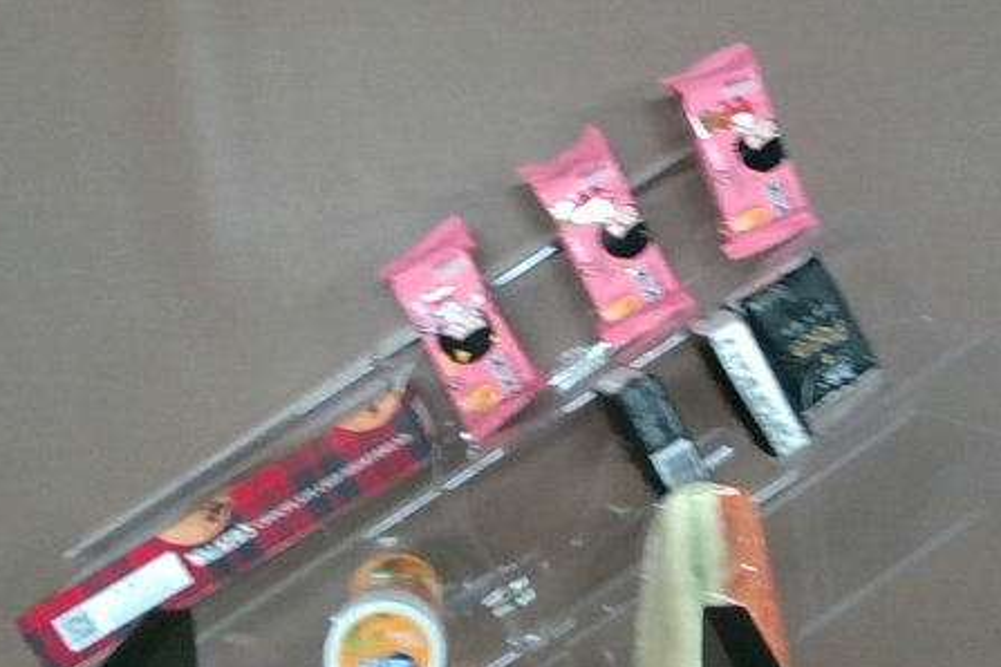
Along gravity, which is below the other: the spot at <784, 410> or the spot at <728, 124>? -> the spot at <728, 124>
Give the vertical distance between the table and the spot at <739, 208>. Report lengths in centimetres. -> 6.6 centimetres
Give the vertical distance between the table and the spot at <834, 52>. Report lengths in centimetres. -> 0.0 centimetres
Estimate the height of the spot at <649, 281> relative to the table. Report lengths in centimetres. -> 6.6 centimetres
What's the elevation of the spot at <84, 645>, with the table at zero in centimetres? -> 11.2 centimetres
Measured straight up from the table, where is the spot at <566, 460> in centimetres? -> 0.0 centimetres
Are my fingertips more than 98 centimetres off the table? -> no
